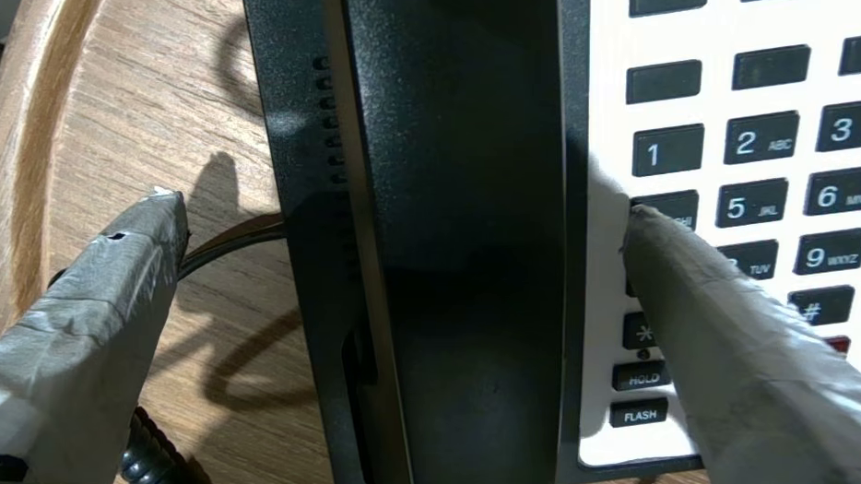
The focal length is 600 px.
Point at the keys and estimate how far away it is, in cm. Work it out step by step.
Position in the image: (763, 138)
Edge pixels: (726, 142), (796, 133)
Size in pixels = √((796 - 726)² + (142 - 133)²) = 71 px
Actual size ≈ 1.5 cm
Distance = focal length · actual size / size in pixels = 600 · 1.5 / 71 = 12.7 cm
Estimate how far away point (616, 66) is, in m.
0.127
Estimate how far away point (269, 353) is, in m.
0.205
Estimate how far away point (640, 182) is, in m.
0.136
